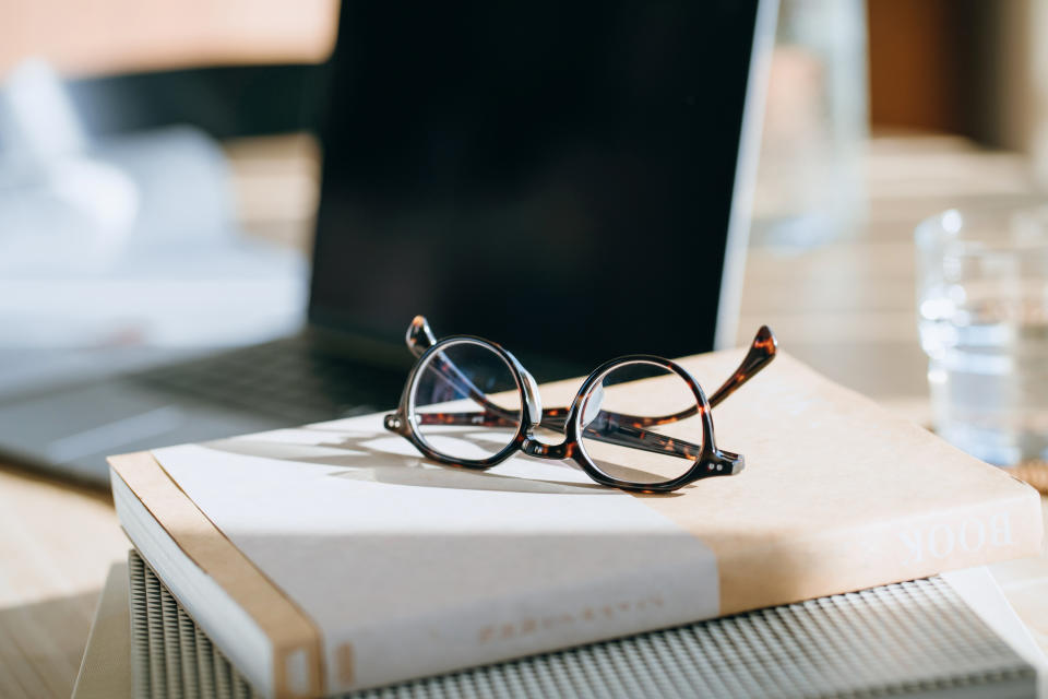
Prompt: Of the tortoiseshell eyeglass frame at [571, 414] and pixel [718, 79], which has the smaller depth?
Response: The tortoiseshell eyeglass frame at [571, 414]

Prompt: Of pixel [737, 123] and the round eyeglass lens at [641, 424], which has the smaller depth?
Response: The round eyeglass lens at [641, 424]

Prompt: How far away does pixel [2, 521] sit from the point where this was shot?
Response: 77.9 centimeters

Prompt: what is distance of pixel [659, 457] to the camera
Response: 59.7 centimeters

